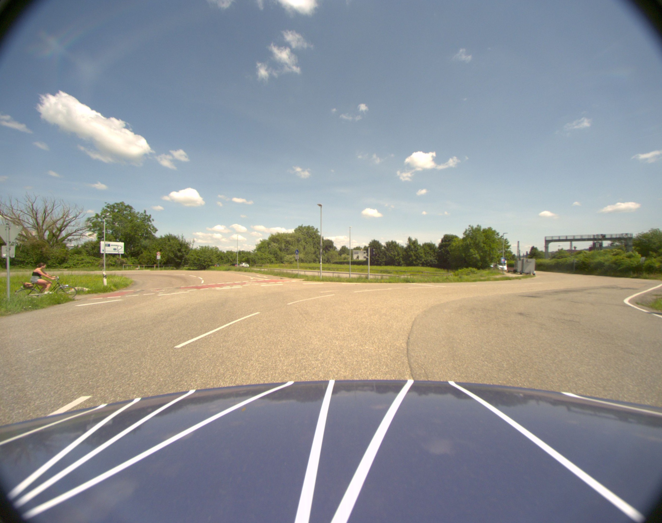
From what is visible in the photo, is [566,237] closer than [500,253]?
No

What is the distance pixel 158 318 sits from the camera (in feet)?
24.0

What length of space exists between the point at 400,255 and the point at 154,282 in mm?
70670

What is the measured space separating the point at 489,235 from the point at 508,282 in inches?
1201

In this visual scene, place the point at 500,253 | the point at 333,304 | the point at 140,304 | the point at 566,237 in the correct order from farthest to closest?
1. the point at 566,237
2. the point at 500,253
3. the point at 140,304
4. the point at 333,304

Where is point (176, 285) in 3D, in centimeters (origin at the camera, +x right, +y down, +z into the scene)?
(-1251, 173, 1864)

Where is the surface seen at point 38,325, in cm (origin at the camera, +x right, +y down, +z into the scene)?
(-868, 182, 687)

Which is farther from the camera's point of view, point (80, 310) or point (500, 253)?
point (500, 253)

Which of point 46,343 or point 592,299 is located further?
point 592,299

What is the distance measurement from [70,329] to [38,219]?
215ft

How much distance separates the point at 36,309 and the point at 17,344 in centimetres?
533

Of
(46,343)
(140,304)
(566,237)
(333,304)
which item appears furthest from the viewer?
(566,237)

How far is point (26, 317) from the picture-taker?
7957mm

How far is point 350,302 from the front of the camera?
9.21 metres

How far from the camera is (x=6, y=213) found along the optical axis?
43888 millimetres

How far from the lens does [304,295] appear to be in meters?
11.7

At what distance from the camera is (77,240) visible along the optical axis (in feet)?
179

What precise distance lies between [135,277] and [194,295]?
20984 millimetres

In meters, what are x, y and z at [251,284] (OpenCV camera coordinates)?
(-6.14, 1.56, 17.71)

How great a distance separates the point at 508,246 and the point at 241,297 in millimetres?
62272

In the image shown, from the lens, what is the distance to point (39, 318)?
25.5ft

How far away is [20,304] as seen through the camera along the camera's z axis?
8285 millimetres

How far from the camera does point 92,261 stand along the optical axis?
1942 inches
